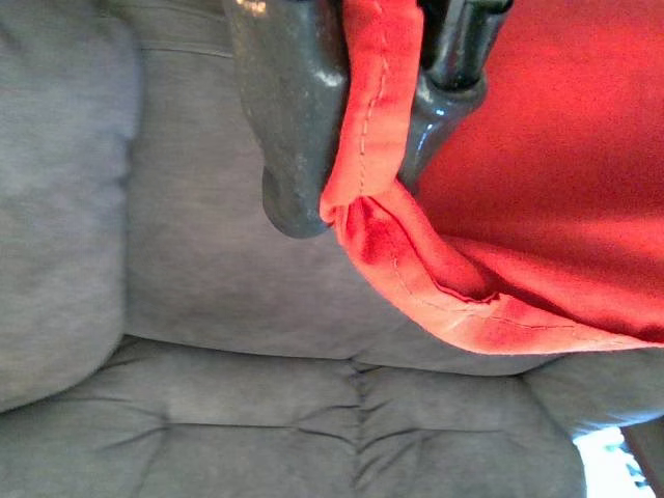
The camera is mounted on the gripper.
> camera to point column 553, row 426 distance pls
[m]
Approximately 1.016 m.
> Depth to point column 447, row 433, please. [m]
Approximately 0.909 m.
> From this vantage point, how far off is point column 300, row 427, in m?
Approximately 0.798 m.
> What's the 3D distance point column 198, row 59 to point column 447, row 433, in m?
Approximately 0.877 m.
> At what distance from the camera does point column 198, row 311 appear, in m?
Approximately 0.627 m.
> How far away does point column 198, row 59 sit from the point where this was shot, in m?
Approximately 0.368 m.
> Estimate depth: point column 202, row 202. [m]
Approximately 0.452 m.
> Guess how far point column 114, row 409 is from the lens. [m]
Approximately 0.651 m.
